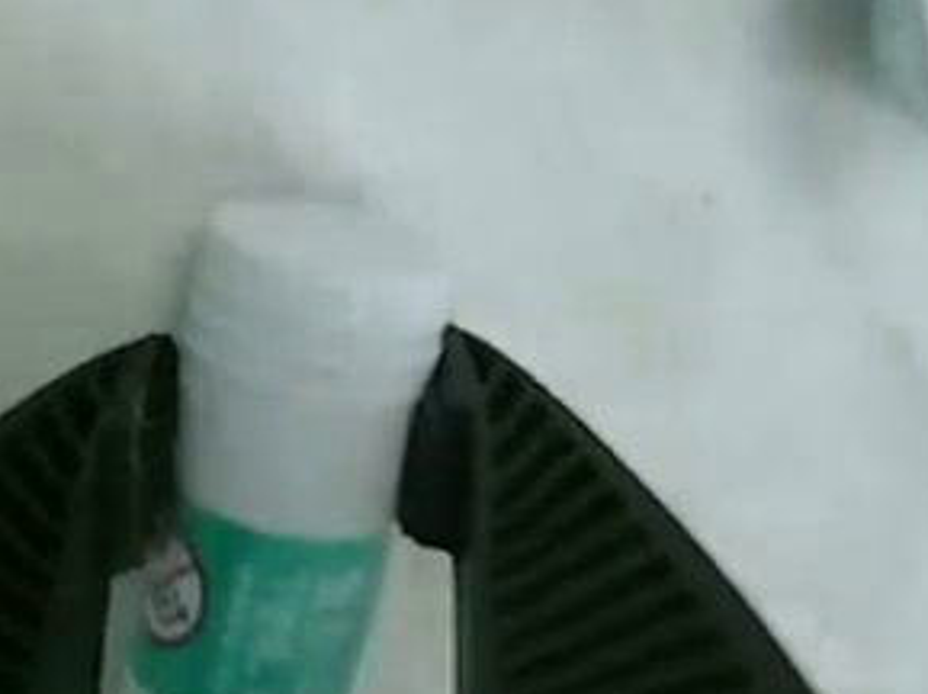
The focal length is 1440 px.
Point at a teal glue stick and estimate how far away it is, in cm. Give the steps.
Position in the image: (316, 319)
Opposite edges: (146, 587), (366, 631)
Size in pixels = sqrt((366 - 146)^2 + (631 - 587)^2) = 224 px
True size: about 2.0 cm
Depth = focal length * true size / size in pixels = 1440 * 2.0 / 224 = 12.9 cm
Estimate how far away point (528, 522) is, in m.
0.109
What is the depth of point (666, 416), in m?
0.140
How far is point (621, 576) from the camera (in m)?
0.103
